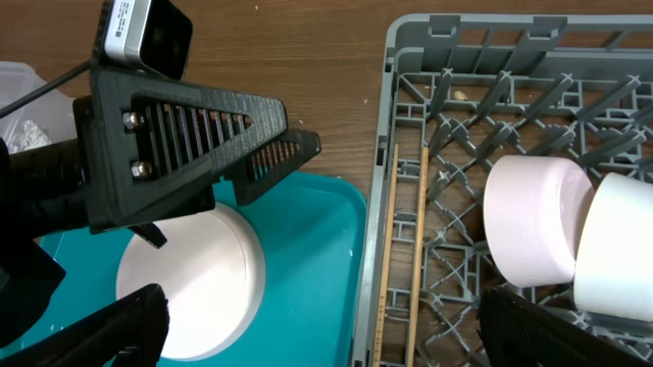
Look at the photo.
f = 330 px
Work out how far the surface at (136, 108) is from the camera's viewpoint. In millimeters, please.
141 mm
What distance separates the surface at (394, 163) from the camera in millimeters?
375 mm
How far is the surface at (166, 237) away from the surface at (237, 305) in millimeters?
117 mm
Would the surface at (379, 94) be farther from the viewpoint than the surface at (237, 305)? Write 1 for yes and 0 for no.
1
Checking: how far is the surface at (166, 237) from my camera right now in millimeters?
385 mm
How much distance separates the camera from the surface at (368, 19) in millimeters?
462 mm
